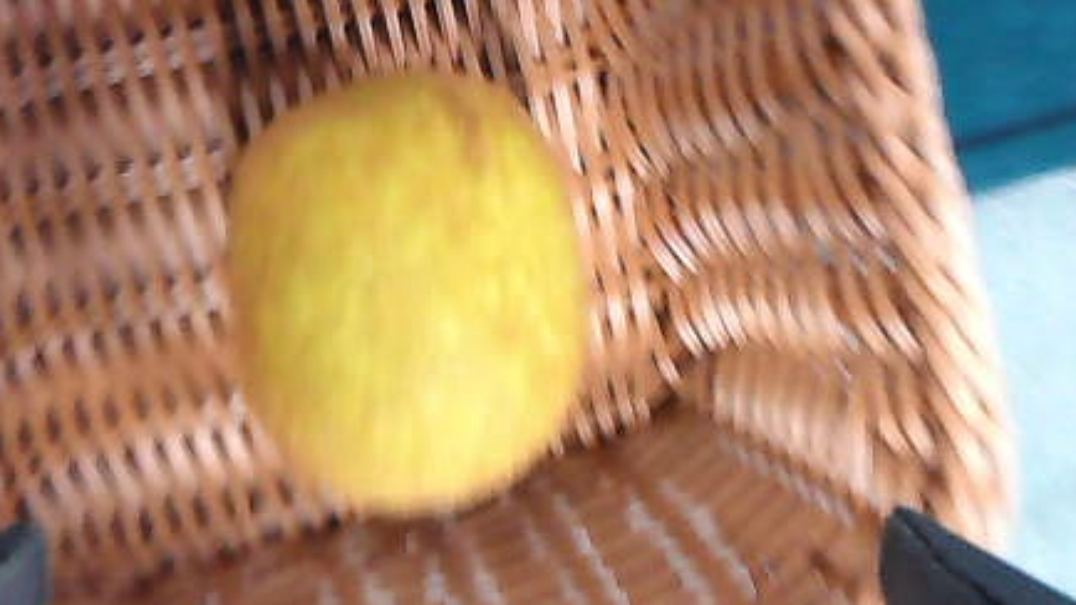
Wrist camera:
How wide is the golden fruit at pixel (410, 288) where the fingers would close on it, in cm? 5.6
